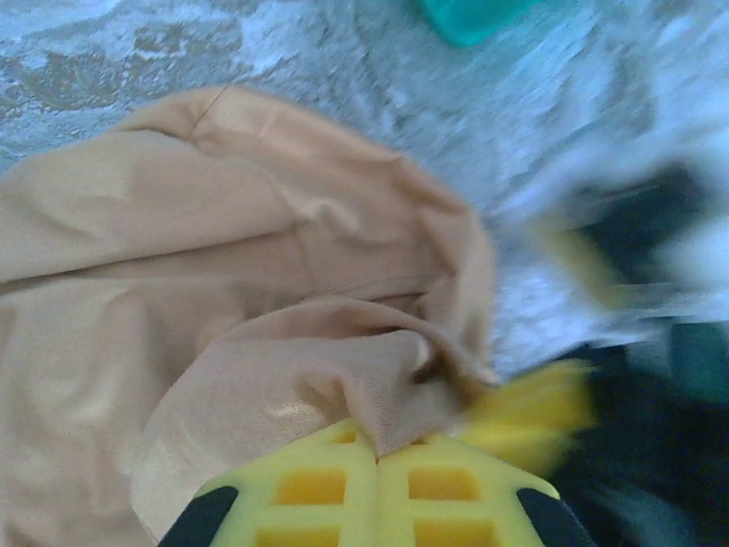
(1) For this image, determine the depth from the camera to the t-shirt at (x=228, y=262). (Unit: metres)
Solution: The depth of the t-shirt at (x=228, y=262) is 0.185m.
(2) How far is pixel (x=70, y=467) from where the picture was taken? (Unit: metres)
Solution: Pixel (x=70, y=467) has a depth from the camera of 0.153m.
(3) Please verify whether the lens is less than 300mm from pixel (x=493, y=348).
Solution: yes
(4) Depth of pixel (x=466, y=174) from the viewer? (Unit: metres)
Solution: The range from the camera to pixel (x=466, y=174) is 0.252m.
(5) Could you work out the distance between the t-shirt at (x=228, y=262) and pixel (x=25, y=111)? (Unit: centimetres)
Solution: distance from the t-shirt at (x=228, y=262) to pixel (x=25, y=111) is roughly 10.8cm
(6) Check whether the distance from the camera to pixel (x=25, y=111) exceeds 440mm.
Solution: no
